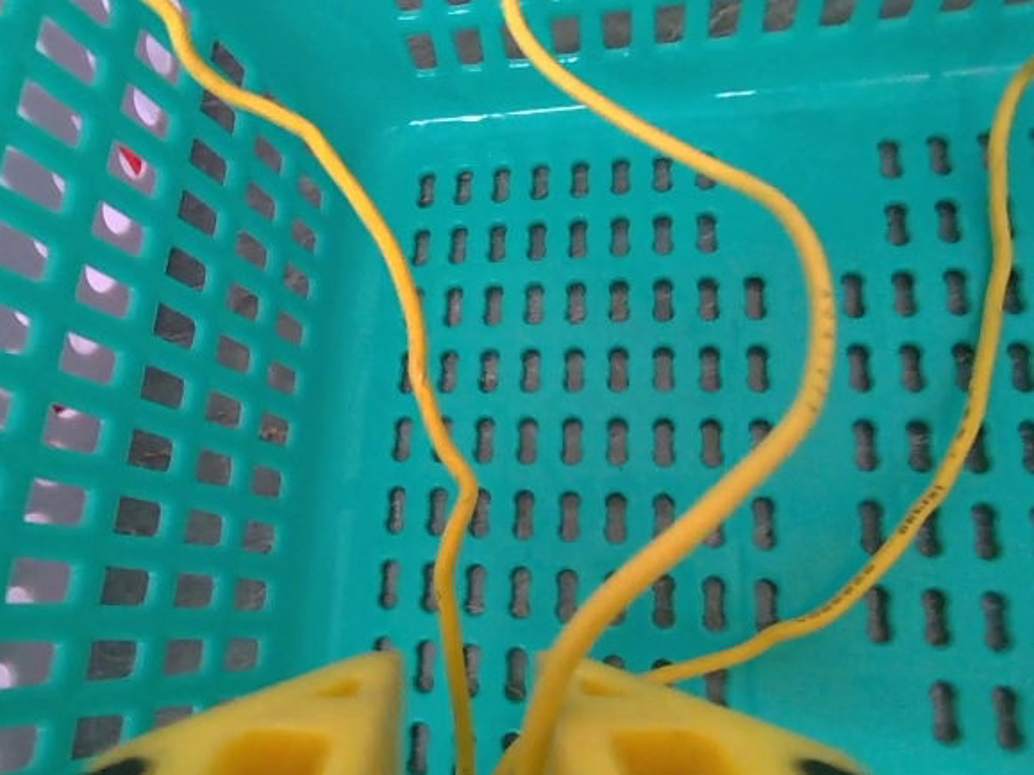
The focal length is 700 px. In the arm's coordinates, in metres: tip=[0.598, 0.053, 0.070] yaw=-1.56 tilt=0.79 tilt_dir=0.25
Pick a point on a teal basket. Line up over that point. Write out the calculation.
Teal basket: at (170, 500)
Spot straight below the gripper: (523, 673)
Gap right in the picture ≈ -0.050 m
Gap up in the picture ≈ 0.028 m
Picture right, in the arm's axes = (cos(yaw), sin(yaw)) = (cos(-1.56), sin(-1.56)) = (0.011, -1.000)
Picture up, in the arm's axes = (-sin(yaw), cos(yaw)) = (1.000, 0.011)
Move = gap right × picture right + gap up × picture up = -0.050 × (0.011, -1.000) + 0.028 × (1.000, 0.011) = (0.027, 0.050) m
New position = tip + move = (0.598, 0.053) + (0.027, 0.050) = (0.625, 0.103) m
Length of the move = √(0.027² + 0.050²) = 0.057 m
Already lined up (within 0.02 m)? 0.057 ≥ 0.02, so no
